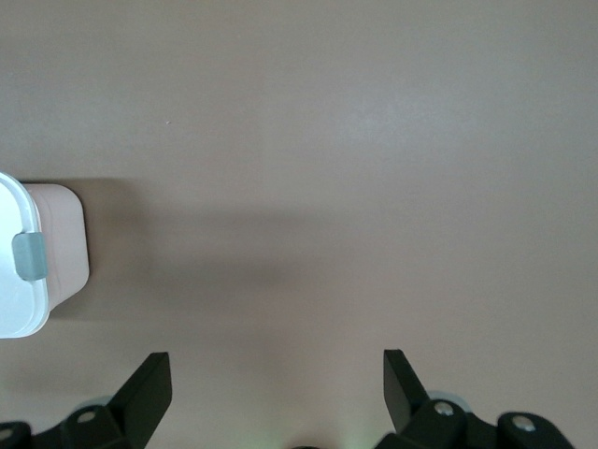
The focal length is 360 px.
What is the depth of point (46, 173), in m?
0.623
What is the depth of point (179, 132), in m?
0.591
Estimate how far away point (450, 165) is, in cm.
56.4
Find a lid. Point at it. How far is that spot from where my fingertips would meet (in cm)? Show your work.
Where the fingertips would meet: pixel (277, 357), depth: about 16.4 cm
Lid: pixel (23, 266), depth: about 48.1 cm
Forward = object depth - fingertip depth = 48.1 - 16.4 = 31.7 cm
Right of the fingertips: about -36.2 cm
Down from the fingertips: about -0.6 cm
Distance = sqrt(forward^2 + right^2 + down^2) = sqrt(31.7^2 + (-36.2)^2 + (-0.6)^2) = 48.1 cm
